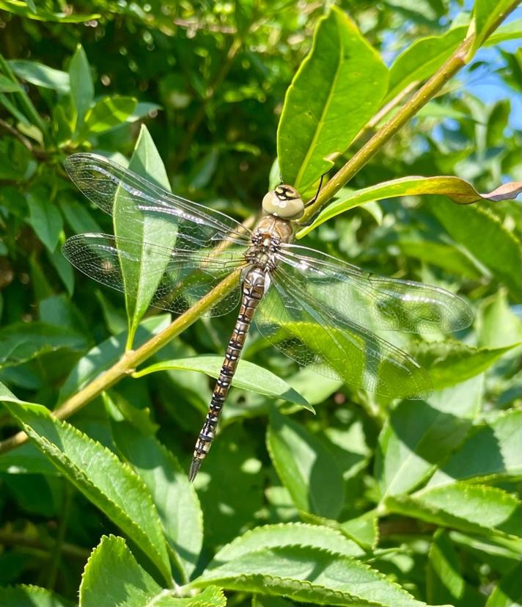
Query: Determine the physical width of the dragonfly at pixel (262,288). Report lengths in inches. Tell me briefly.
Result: In reality, the dragonfly at pixel (262,288) is 3.3 in wide.
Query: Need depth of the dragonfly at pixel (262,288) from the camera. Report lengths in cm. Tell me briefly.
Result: From the viewpoint of this photo, the dragonfly at pixel (262,288) is 21.0 cm away.
